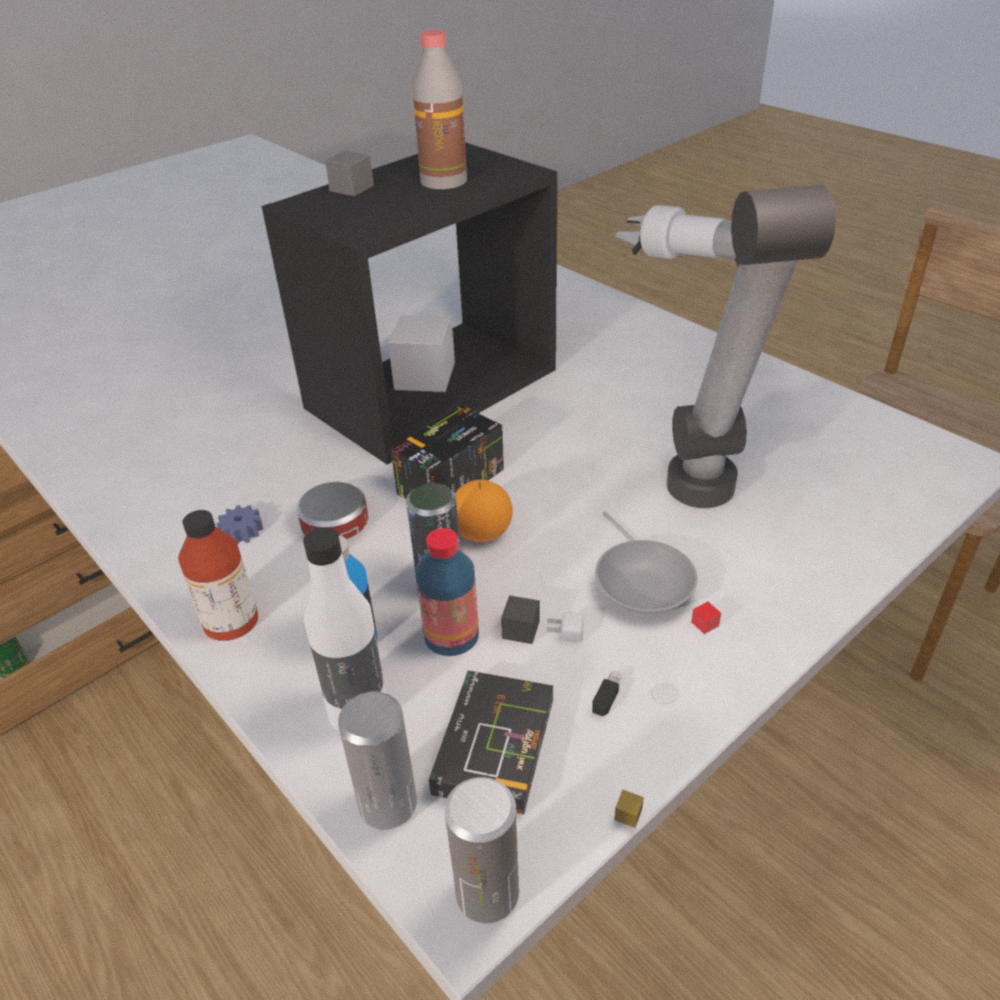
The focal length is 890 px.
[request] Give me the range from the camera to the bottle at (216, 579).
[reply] Approx. 91.3cm
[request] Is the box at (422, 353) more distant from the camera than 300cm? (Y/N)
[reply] N
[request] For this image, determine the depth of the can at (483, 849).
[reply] Approx. 64.6cm
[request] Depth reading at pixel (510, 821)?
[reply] Approx. 65.0cm
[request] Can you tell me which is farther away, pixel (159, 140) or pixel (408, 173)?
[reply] Pixel (159, 140)
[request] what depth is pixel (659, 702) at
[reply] Approx. 88.6cm
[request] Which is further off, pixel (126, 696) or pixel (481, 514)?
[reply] Pixel (126, 696)
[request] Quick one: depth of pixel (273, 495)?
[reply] Approx. 116.2cm
